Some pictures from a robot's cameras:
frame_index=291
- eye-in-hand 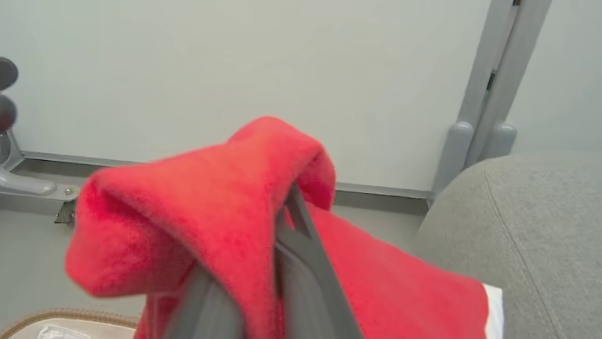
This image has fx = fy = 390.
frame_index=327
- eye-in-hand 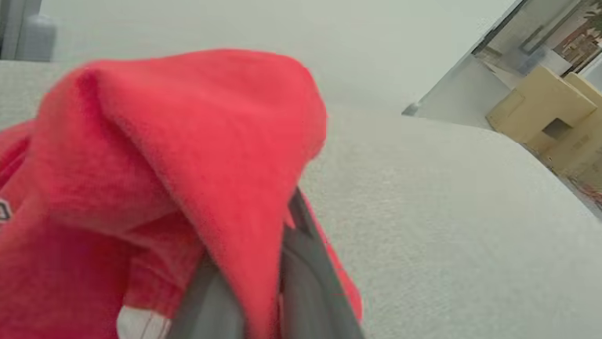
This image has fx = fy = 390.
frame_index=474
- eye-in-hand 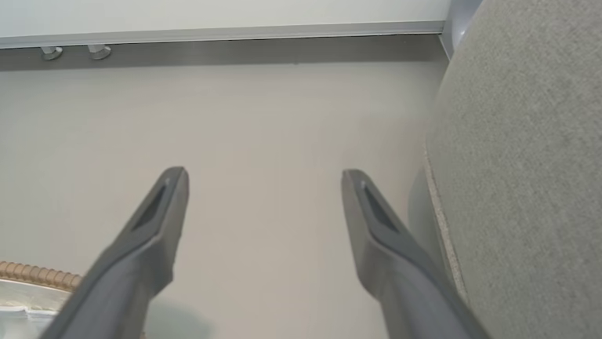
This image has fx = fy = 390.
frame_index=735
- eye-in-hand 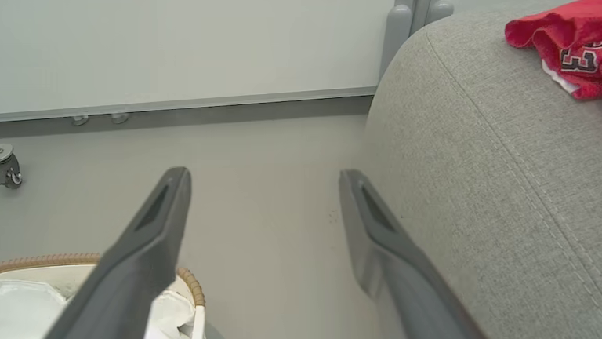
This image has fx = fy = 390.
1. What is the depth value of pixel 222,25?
Looks like 64.3 centimeters.
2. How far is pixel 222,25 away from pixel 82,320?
~65.0 centimeters
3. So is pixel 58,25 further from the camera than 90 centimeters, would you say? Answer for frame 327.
no
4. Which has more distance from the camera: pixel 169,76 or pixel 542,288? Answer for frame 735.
That's pixel 169,76.
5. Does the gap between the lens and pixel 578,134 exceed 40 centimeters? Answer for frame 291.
yes
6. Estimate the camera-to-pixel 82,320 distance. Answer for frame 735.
Its depth is about 6.2 centimeters.
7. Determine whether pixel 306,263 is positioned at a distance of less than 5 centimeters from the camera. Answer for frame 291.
no
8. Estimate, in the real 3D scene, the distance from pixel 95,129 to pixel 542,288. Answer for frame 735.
I get 83.4 centimeters.
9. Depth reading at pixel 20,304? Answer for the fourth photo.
About 41.7 centimeters from the camera.
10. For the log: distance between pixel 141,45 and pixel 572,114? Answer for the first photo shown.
My estimate is 74.6 centimeters.
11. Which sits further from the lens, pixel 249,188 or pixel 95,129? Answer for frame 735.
Pixel 95,129 is farther.
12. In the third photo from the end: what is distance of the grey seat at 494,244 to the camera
Estimated at 46.8 centimeters.
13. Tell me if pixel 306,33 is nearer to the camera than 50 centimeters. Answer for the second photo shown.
no
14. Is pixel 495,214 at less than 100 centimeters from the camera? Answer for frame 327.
yes
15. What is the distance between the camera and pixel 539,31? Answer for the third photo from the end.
The camera is 394.2 centimeters from pixel 539,31.
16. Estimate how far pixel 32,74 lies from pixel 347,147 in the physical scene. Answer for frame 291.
About 65.5 centimeters.
